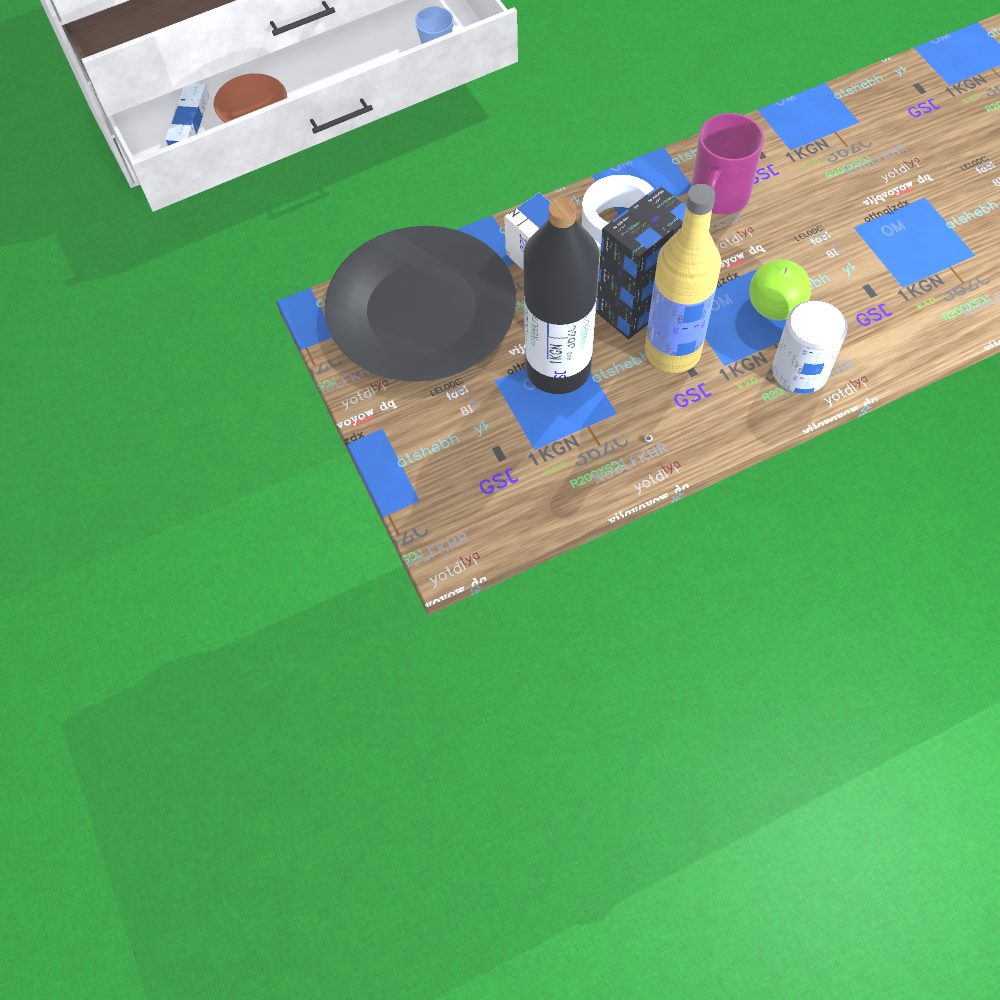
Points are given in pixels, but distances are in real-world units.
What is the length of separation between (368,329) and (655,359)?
15.41 inches

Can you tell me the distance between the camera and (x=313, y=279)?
2.453m

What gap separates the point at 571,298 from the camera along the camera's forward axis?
1.319 m

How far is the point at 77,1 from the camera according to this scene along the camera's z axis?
2.158m

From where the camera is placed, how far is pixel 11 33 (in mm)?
2832

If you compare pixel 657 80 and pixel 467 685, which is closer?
pixel 467 685

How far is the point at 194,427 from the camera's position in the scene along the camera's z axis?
229.2 centimetres

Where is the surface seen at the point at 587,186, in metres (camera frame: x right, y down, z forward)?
(0.128, -0.459, 1.662)

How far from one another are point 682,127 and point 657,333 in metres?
1.352

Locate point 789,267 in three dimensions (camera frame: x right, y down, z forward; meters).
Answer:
(0.381, -0.306, 1.493)

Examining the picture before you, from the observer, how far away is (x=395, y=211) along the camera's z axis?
8.310ft

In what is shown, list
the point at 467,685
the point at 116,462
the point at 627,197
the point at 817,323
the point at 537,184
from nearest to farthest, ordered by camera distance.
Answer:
the point at 817,323, the point at 627,197, the point at 467,685, the point at 116,462, the point at 537,184

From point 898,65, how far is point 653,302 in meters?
0.684

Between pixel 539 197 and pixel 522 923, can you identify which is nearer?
pixel 539 197

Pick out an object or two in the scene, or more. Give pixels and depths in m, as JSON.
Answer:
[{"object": "box", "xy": [635, 259], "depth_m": 1.391}, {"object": "bottle", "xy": [560, 301], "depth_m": 1.322}]

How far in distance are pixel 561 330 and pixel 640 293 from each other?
15.0 centimetres

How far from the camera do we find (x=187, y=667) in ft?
6.761

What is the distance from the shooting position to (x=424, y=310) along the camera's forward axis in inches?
61.60
